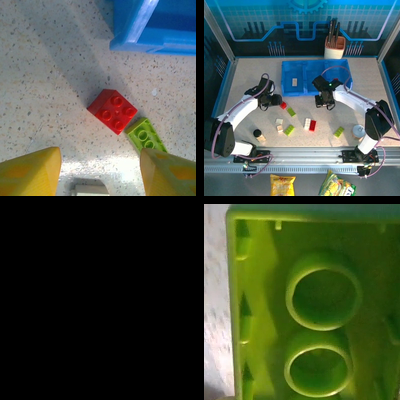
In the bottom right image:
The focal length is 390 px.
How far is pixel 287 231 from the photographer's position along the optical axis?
0.232 feet

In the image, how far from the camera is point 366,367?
8.5 centimetres

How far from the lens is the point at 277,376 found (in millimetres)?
86

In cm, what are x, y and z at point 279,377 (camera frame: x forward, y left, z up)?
(8.7, 0.5, -1.6)

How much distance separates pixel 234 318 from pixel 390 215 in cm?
3.3

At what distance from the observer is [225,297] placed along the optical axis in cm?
18.6

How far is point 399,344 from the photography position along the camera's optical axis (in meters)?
0.075

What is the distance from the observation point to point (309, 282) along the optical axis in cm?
7.5

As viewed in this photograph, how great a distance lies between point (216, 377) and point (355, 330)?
134mm

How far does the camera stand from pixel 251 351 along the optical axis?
83mm

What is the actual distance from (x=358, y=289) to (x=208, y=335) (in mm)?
135

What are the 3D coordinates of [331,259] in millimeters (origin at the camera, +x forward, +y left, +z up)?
(69, -5, 8)

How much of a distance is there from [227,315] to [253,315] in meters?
0.112

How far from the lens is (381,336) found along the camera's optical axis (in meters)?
0.081

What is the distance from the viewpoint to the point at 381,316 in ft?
0.259

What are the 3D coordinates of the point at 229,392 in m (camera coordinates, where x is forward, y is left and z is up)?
(0.202, 0.036, -0.045)

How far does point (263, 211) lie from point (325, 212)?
10mm

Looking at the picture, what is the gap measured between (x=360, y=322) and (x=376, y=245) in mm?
17
